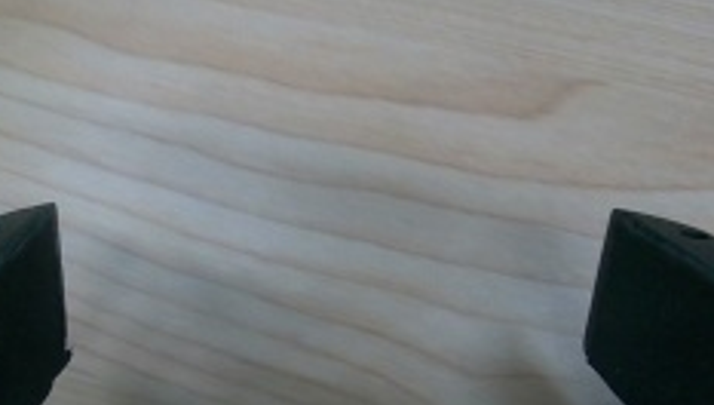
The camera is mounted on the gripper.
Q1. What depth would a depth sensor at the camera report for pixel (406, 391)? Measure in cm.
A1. 11.1 cm.

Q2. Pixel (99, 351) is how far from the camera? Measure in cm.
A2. 11.0 cm.

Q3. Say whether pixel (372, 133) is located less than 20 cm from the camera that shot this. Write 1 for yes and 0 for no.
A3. 1

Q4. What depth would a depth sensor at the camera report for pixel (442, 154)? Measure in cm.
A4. 13.4 cm.

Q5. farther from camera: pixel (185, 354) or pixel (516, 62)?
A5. Pixel (516, 62).

